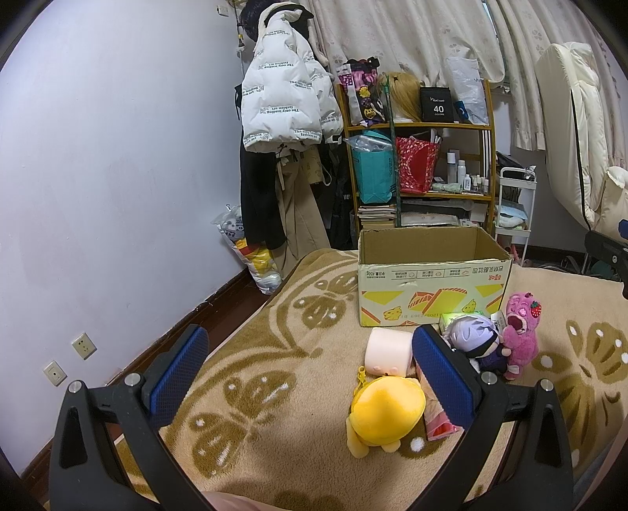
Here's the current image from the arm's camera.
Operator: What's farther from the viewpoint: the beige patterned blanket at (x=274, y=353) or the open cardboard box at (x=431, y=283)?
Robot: beige patterned blanket
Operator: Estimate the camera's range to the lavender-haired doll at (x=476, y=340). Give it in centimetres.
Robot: 22.4
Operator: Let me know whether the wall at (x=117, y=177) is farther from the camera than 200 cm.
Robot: no
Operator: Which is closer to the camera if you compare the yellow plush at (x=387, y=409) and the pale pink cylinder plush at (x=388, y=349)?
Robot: yellow plush
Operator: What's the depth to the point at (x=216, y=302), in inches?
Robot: 47.4
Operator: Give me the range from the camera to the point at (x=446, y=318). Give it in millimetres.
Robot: 316
